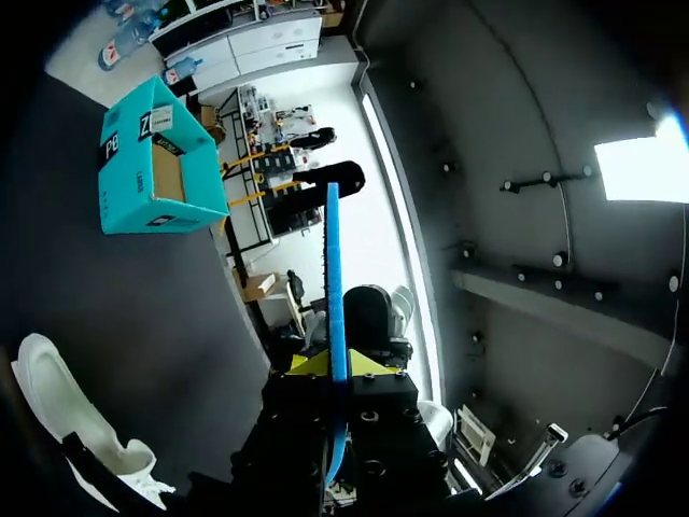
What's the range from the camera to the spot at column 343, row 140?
approximately 3.12 metres
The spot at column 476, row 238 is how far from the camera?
approximately 2.78 metres
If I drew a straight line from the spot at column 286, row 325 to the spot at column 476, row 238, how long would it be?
approximately 2.83 metres
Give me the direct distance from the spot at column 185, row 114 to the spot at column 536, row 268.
approximately 2.93 metres
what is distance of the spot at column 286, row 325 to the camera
approximately 2.77 metres
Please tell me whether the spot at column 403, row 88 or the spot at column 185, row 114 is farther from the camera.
the spot at column 403, row 88
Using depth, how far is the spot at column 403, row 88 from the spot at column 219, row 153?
approximately 3.03 metres
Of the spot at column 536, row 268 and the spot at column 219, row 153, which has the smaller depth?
the spot at column 536, row 268
